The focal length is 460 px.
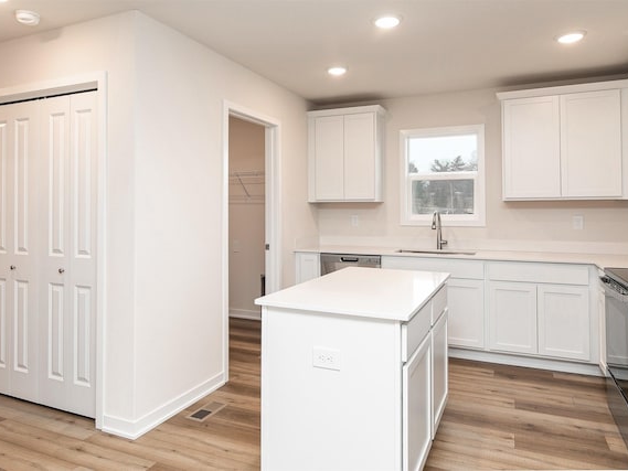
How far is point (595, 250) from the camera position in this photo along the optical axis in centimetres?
404

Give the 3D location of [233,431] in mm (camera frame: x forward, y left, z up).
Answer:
(2653, 471, -1145)

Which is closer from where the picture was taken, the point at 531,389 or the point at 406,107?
the point at 531,389

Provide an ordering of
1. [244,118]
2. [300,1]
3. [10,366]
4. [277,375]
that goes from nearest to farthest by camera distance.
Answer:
[277,375] → [300,1] → [10,366] → [244,118]

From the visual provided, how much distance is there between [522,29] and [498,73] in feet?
3.12

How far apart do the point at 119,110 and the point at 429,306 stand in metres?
2.04

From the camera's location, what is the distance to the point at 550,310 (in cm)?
365

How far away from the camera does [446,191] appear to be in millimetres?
4638

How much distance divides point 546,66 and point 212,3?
2722 mm

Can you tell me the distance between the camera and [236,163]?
5.49 metres

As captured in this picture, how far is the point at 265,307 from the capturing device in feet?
6.65

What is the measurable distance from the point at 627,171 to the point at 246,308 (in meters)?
4.07

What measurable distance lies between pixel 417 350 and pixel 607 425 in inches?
65.3

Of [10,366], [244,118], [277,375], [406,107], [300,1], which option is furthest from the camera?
[406,107]

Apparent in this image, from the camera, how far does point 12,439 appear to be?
254 centimetres

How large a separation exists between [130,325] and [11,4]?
191 cm

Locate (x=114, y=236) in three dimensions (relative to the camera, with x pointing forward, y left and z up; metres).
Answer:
(2.66, 1.17, -0.01)

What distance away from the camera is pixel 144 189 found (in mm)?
2661

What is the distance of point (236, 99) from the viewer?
11.7 feet

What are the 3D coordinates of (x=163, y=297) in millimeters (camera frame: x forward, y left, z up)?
(2823, 935, -384)

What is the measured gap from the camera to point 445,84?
4241 millimetres

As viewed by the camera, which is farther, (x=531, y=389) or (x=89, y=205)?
(x=531, y=389)

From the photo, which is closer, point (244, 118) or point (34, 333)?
point (34, 333)
